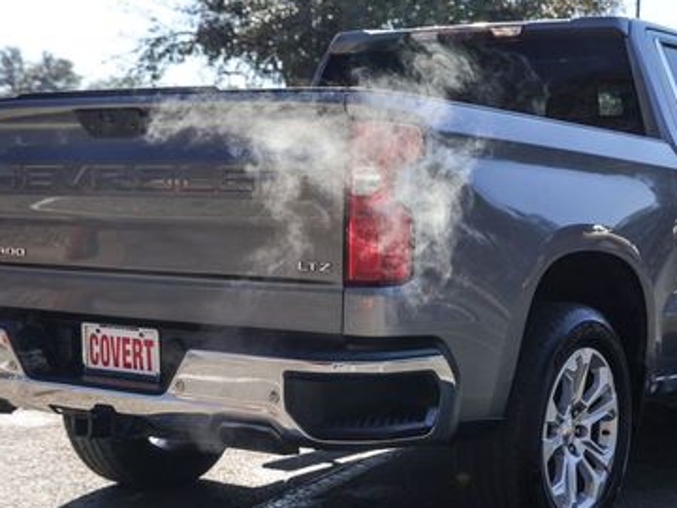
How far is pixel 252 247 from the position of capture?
3.59 meters

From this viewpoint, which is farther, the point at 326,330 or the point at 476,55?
the point at 476,55

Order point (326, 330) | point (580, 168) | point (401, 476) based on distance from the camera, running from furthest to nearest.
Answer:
point (401, 476) → point (580, 168) → point (326, 330)

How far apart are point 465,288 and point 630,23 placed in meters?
2.00

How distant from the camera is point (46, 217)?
4077 mm

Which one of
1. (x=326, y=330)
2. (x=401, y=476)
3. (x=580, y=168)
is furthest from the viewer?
(x=401, y=476)

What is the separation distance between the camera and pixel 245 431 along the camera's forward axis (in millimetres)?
3542

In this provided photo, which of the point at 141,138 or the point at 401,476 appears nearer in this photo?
the point at 141,138

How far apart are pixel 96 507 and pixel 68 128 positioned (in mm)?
1669

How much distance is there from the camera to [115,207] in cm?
389

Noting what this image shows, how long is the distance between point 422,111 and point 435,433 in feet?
3.10

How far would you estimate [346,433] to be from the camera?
3437mm

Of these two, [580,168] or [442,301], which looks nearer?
[442,301]

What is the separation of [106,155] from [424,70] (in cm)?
212

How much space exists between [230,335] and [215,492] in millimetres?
1681

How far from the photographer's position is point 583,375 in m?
4.21

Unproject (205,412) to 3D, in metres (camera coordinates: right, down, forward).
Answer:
(-0.39, 0.47, 3.58)

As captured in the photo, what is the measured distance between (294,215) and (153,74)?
23245 millimetres

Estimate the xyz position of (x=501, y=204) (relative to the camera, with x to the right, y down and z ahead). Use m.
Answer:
(0.51, -0.16, 3.74)

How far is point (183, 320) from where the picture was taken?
12.2 ft

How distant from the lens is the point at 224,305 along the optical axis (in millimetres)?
3631

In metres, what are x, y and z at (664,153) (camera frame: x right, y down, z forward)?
(1.32, -0.41, 4.78)

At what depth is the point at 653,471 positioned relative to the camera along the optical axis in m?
5.49
